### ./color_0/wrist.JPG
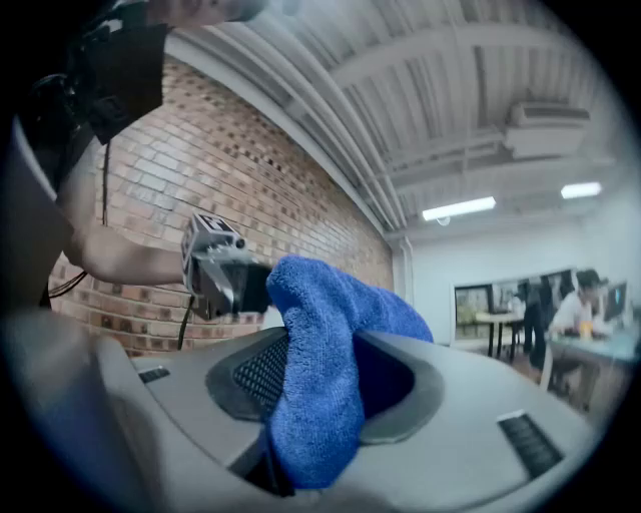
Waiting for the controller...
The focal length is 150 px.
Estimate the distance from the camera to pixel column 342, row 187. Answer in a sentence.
The camera is separated from pixel column 342, row 187 by 1.80 meters.
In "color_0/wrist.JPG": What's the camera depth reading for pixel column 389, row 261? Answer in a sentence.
Pixel column 389, row 261 appears at a camera distance of 3.42 meters.
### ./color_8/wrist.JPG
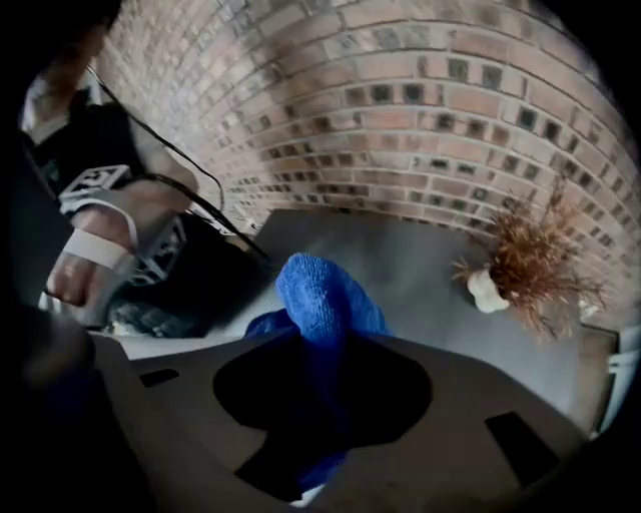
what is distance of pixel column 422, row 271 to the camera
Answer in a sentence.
Along the camera's viewing axis, pixel column 422, row 271 is 0.32 meters out.
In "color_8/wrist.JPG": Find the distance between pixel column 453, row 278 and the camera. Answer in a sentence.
The distance between the lens and pixel column 453, row 278 is 0.29 meters.
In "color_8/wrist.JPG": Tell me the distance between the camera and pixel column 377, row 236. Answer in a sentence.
The scene depth at pixel column 377, row 236 is 0.40 meters.
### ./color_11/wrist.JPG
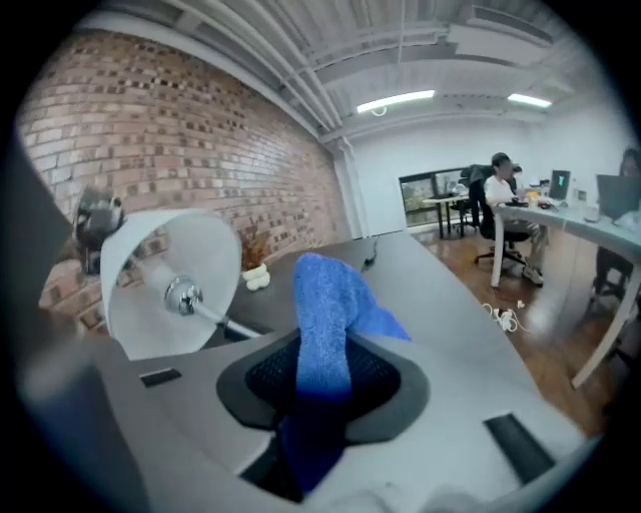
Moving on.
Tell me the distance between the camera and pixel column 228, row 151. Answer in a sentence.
The z-distance from the camera to pixel column 228, row 151 is 0.78 meters.
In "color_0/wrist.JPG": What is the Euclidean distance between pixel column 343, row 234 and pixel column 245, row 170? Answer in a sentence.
A string stretched from pixel column 343, row 234 to pixel column 245, row 170 would measure 1.13 meters.
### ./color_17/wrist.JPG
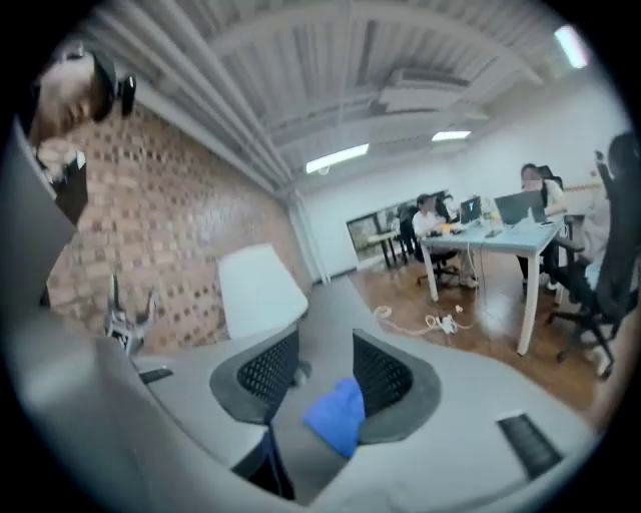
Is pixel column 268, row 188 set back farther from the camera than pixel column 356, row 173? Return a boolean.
false
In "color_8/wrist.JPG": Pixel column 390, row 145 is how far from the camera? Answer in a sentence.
The estimated depth of pixel column 390, row 145 from the camera is 0.33 meters.
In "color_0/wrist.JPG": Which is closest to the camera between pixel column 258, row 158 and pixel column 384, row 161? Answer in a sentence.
Looking at pixel column 258, row 158 and pixel column 384, row 161, what sits nearer the lens is pixel column 258, row 158.
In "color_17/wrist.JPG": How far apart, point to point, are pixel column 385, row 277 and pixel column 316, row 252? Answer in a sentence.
Pixel column 385, row 277 and pixel column 316, row 252 are 1.85 meters apart.
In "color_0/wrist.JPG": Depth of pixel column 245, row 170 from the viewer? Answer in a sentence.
Relative to the camera, pixel column 245, row 170 sits at a depth of 0.77 meters.
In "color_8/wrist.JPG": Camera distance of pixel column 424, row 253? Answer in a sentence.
The distance between the lens and pixel column 424, row 253 is 0.34 meters.
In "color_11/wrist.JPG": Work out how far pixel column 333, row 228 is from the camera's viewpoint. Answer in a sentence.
Pixel column 333, row 228 sits 2.52 meters from the camera.
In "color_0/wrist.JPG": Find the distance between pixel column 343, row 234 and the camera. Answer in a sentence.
Measured from the camera, pixel column 343, row 234 is 1.63 meters away.
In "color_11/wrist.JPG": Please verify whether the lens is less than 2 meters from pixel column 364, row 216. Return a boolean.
false
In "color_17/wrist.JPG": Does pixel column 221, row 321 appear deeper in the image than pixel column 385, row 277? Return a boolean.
false
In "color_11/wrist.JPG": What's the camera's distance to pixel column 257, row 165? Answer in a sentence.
Pixel column 257, row 165 appears at a camera distance of 1.03 meters.
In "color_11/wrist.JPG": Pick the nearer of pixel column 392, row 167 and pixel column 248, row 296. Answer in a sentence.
Weighing pixel column 392, row 167 against pixel column 248, row 296 for camera distance, the nearer is pixel column 248, row 296.
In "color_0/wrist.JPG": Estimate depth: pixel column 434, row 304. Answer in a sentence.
Pixel column 434, row 304 appears at a camera distance of 2.83 meters.
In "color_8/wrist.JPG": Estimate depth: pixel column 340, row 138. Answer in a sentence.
From the lens, pixel column 340, row 138 is about 0.37 meters away.
